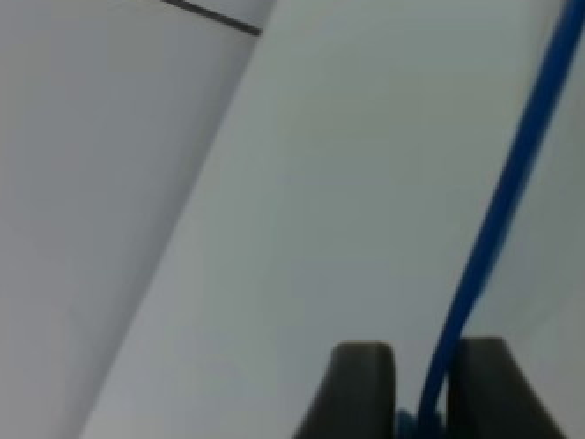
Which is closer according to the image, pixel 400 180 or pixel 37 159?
pixel 400 180

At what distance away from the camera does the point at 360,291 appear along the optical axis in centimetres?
38.1

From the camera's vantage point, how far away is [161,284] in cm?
56.8

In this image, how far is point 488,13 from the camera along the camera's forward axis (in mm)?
345

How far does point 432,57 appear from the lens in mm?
371

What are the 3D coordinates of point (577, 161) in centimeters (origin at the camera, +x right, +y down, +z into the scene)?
(8.7, -1.8, 32.2)

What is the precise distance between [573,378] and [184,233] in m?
0.290

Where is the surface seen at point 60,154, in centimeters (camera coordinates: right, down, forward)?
(-11.0, -3.2, 52.4)

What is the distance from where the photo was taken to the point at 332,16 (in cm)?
45.0

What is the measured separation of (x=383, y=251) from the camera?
37.3 centimetres

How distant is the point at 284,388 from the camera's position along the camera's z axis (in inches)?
16.52

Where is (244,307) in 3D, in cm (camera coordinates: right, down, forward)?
(-2.1, 3.8, 46.8)

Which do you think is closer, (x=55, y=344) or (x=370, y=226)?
(x=370, y=226)

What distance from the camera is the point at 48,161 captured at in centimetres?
52.4

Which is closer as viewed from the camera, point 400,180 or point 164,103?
point 400,180

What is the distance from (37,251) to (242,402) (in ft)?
0.507

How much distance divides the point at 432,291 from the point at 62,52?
0.236 meters

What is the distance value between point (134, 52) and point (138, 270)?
12.2cm

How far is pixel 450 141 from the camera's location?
0.350 m

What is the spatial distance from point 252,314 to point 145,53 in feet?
0.448

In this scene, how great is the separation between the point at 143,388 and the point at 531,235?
0.279 meters
